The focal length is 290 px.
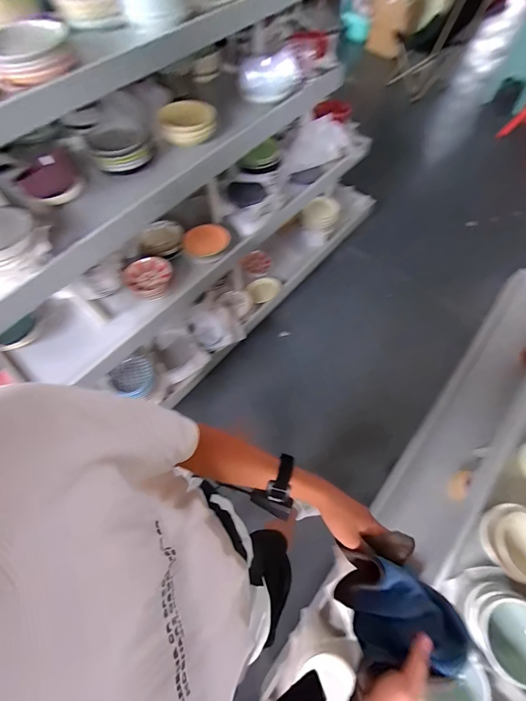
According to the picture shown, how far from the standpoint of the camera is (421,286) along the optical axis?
2.016m

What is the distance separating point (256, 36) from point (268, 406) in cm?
167.9

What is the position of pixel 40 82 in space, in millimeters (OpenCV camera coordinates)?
(-521, -628, 688)

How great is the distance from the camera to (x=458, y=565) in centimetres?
82.1

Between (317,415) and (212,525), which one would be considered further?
(317,415)

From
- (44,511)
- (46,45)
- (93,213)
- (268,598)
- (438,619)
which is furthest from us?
(93,213)

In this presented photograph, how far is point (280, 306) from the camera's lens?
5.777 feet

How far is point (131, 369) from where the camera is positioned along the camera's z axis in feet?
4.420

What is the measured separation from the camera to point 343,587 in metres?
0.437

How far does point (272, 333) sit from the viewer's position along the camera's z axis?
1778 mm

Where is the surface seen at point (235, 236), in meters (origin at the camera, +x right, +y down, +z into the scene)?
(-0.129, -0.533, 1.376)

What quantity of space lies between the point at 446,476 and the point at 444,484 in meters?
0.037

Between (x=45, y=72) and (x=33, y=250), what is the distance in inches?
15.97

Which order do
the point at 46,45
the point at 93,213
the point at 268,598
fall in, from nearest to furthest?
the point at 268,598 → the point at 46,45 → the point at 93,213

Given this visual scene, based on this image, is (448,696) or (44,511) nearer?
(44,511)

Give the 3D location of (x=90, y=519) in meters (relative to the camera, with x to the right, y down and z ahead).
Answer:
(-0.119, 0.117, 0.203)

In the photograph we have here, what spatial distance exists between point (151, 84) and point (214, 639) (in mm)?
1423

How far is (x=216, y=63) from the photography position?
1.183m

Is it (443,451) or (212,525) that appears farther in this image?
(443,451)

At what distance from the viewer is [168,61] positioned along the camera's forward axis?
843 millimetres

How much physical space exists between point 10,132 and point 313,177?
127.0 centimetres

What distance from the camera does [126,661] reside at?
183 millimetres

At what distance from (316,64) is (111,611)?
1.662 m
